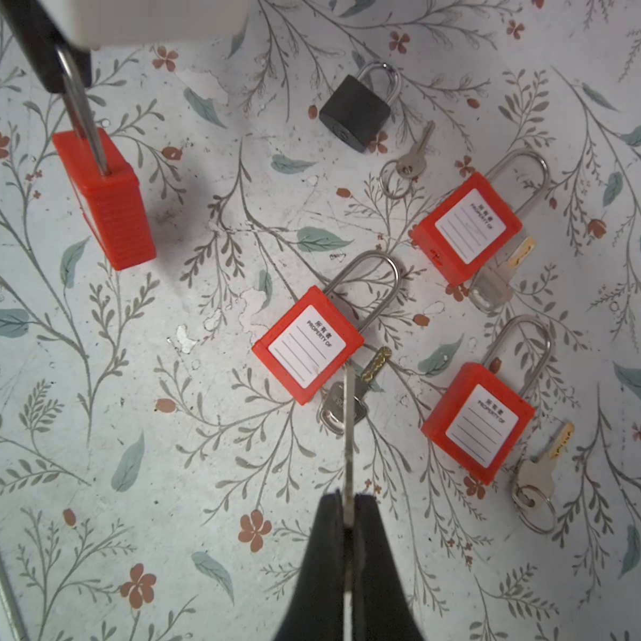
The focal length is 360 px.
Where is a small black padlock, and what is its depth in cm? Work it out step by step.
Location: (354, 112)
Opposite edges: (341, 83), (387, 119)
Apparent size = √((387 − 341)² + (119 − 83)²) = 58 px
Actual size ≈ 3.2 cm
Depth = focal length × actual size ÷ apparent size = 360 × 3.2 ÷ 58 = 19.9 cm
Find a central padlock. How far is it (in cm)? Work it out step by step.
Location: (468, 228)
Opposite edges: (462, 185), (512, 238)
Apparent size = √((512 − 462)² + (238 − 185)²) = 73 px
Actual size ≈ 3.8 cm
Depth = focal length × actual size ÷ apparent size = 360 × 3.8 ÷ 73 = 18.7 cm
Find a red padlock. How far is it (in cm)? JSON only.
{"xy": [476, 423], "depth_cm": 18.4}
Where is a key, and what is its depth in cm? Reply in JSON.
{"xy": [333, 415], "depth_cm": 19.7}
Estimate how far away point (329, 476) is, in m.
0.196
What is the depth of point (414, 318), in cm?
20.7
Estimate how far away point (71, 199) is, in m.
0.200
